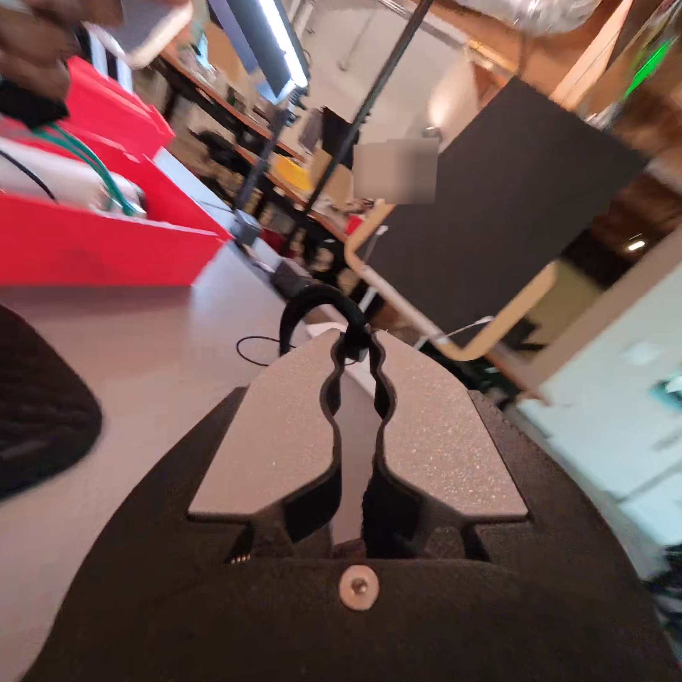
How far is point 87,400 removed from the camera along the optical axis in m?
0.28

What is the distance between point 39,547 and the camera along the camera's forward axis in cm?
20.9

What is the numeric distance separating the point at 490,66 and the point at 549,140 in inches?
193.37

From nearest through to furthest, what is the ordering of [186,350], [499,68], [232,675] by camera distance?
[232,675] → [186,350] → [499,68]

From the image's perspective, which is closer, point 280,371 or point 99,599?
point 99,599

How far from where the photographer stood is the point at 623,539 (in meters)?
3.02

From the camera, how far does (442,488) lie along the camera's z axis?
0.07 m

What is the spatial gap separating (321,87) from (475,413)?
627.8cm

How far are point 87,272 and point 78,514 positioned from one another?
0.892 ft

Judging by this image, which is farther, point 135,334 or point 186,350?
point 186,350

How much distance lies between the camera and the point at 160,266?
465 millimetres

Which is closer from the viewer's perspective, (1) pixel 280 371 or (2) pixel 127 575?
(2) pixel 127 575

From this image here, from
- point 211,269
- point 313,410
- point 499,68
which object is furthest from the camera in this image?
point 499,68

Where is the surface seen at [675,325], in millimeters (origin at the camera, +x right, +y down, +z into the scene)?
(3810, -167, 3630)

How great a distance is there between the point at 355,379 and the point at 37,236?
18.24 inches

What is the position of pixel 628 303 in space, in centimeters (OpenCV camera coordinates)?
(358.5, -45.8, 401.7)

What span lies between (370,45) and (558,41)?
2.46 meters

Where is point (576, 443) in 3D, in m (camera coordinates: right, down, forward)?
(3.083, 1.353, 4.165)

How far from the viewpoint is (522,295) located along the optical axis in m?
0.57

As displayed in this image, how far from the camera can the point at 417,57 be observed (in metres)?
4.56

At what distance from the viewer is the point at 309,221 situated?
7.087ft

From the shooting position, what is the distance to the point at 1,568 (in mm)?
194

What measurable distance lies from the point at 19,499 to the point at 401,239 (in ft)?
1.98
